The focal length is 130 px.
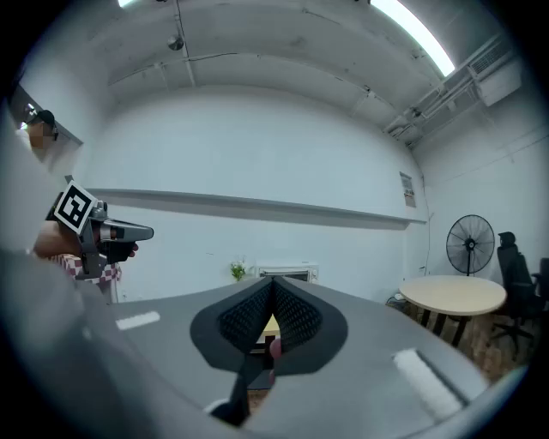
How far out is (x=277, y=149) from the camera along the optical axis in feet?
3.849

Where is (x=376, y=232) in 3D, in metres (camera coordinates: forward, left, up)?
(1.405, -1.292, -0.216)

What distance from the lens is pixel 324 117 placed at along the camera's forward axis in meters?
1.374

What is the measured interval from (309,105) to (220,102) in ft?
3.678

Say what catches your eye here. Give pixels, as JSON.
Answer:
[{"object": "oven", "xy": [287, 274]}]

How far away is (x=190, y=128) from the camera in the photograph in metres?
1.054

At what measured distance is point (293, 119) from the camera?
127.6 centimetres

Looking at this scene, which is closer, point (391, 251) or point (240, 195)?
point (240, 195)

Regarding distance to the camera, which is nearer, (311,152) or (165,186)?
(165,186)

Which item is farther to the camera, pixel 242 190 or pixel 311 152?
pixel 311 152

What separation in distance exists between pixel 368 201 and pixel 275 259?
3.900 ft

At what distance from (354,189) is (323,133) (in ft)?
2.427

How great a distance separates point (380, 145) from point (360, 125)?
0.424m

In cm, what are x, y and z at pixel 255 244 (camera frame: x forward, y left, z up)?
(116.4, 18.1, -26.5)

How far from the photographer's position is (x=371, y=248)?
135.8 centimetres

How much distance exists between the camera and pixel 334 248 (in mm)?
1281

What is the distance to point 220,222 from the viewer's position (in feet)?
3.767

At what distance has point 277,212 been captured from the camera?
4.093 ft
